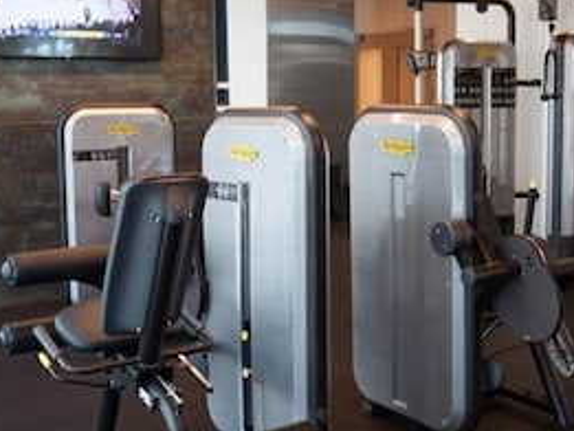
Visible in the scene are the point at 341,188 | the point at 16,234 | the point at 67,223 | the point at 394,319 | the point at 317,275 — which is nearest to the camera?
the point at 317,275

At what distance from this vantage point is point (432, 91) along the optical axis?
858 centimetres

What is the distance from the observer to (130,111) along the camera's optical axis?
4.74m

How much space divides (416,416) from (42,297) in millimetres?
3248

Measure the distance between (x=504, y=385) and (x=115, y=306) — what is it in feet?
6.15

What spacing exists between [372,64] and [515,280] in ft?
28.0

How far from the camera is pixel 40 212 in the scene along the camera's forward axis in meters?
5.66

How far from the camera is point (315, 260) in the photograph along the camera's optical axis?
2703 millimetres

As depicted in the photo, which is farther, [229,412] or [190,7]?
[190,7]

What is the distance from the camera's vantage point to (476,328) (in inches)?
118

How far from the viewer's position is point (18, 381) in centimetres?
412

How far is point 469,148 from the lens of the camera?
114 inches

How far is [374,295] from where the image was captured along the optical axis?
11.0 ft

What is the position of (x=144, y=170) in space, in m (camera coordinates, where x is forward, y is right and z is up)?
(4.84, -0.81, 0.26)

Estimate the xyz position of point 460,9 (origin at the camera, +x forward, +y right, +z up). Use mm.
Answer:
(7611, 1619, 1912)

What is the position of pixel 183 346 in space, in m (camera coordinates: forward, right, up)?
(2.68, -0.32, -0.41)

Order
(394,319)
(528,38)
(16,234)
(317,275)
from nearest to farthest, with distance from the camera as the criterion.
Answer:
(317,275)
(394,319)
(16,234)
(528,38)

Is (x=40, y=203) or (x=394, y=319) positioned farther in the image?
(x=40, y=203)

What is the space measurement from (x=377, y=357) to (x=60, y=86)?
10.7ft

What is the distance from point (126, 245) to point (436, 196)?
1172 mm

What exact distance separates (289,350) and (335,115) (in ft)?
22.2

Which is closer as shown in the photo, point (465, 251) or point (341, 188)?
point (465, 251)

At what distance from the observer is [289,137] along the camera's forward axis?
2.68m
